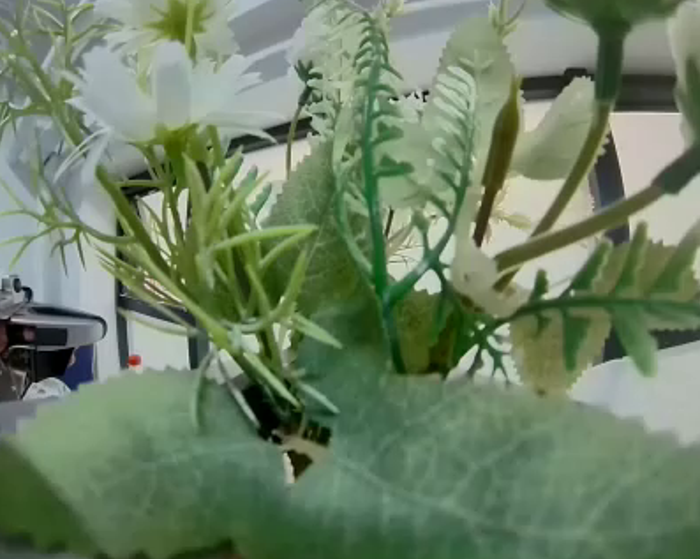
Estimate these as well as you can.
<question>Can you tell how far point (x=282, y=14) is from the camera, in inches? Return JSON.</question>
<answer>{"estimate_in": 18.0}</answer>
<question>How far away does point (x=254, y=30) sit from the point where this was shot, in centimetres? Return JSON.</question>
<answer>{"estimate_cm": 49.9}</answer>
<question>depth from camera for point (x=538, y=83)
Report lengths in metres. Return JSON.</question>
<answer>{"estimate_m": 0.528}</answer>
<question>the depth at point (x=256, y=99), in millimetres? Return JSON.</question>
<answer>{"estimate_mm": 645}</answer>
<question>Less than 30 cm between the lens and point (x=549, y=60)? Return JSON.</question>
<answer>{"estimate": false}</answer>
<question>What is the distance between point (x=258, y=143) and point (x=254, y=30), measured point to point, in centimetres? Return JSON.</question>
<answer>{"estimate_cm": 43.3}</answer>
